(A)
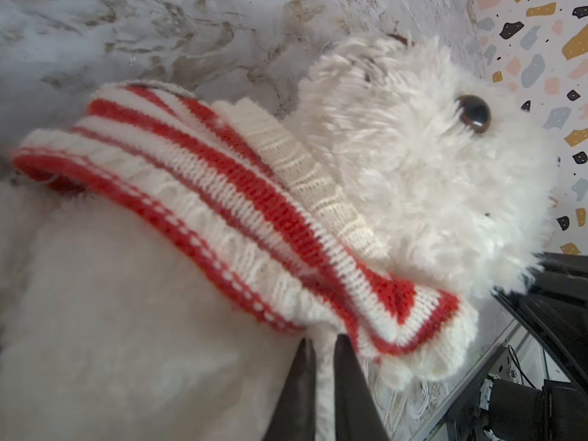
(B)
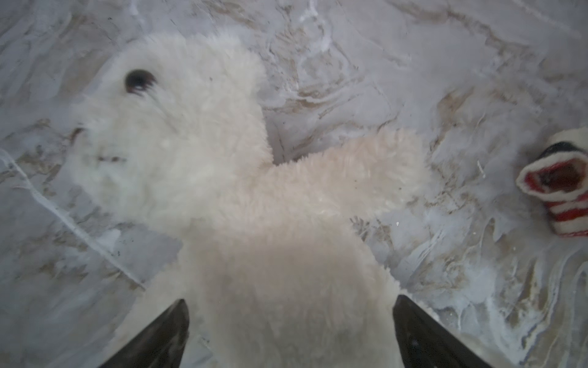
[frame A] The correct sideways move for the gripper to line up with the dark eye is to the right.
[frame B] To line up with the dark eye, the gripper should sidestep left.
